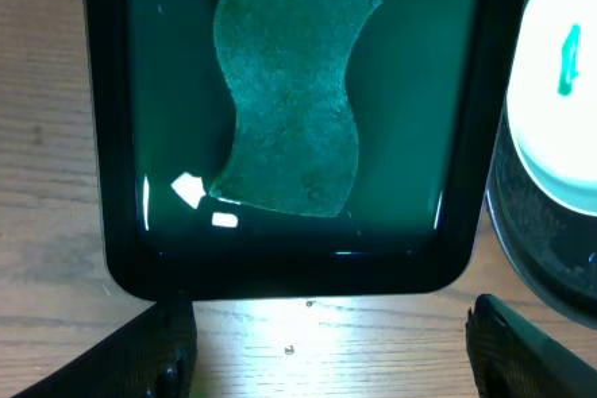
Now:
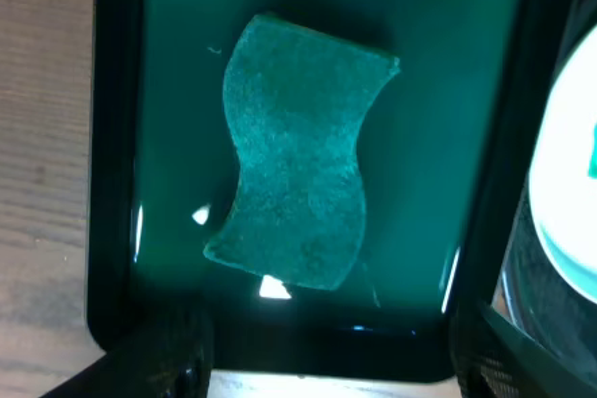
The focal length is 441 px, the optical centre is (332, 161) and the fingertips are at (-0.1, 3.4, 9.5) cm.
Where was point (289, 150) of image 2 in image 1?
[284, 87]
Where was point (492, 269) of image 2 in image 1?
[477, 187]
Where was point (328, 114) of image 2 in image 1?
[318, 49]
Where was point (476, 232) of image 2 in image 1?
[460, 155]
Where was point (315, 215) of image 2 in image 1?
[312, 148]
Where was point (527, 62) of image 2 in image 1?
out of view
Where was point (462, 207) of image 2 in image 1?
[446, 132]
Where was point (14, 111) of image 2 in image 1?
[2, 72]
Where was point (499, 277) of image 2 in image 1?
[483, 194]
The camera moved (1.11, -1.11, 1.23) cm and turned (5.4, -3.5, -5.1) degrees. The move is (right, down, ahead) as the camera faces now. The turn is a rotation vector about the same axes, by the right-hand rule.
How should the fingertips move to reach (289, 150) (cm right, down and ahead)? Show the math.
Same point in image 1: (284, 87)
Lens distortion: small
With the camera's turn undone = (284, 87) rotated by (-5.4, 3.5, 5.1) degrees = (316, 127)
Shift in x = 316 - 289 = 27 px
Pixels from centre = 316 - 332 = -16 px
Depth = (focal length × move right - pixels from centre × move ahead) / shift = (441 × 1.11 - (-16) × 1.23) / 27 = (489.51 - (-19.68)) / 27 = 509.19 / 27 = 18.9 cm
Right of the camera = (x - centre x) × depth / focal length = (289 - 332) × 18.9 / 441 = -1.8 cm
Down from the camera = (y - centre y) × depth / focal length = (150 - 161) × 18.9 / 441 = -0.5 cm
Offset = (right, down, depth) - fingertips = (-1.8, -0.5, 18.9) - (-0.1, 3.4, 9.5) = (-1.7, -3.9, 9.4) cm
Between the fingers? no
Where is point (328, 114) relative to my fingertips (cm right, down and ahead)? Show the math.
Same point in image 1: (318, 49)
Lens distortion: small
With the camera's turn undone = (318, 49) rotated by (-5.4, 3.5, 5.1) degrees = (353, 93)
Shift in x = 353 - 328 = 25 px
Pixels from centre = 353 - 332 = 21 px
Depth = (focal length × move right - pixels from centre × move ahead) / shift = (441 × 1.11 - 21 × 1.23) / 25 = (489.51 - 25.83) / 25 = 463.68 / 25 = 18.5 cm
Right of the camera = (x - centre x) × depth / focal length = (328 - 332) × 18.5 / 441 = -0.2 cm
Down from the camera = (y - centre y) × depth / focal length = (114 - 161) × 18.5 / 441 = -2.0 cm
Offset = (right, down, depth) - fingertips = (-0.2, -2.0, 18.5) - (-0.1, 3.4, 9.5) = (-0.1, -5.4, 9.0) cm
Between the fingers? no
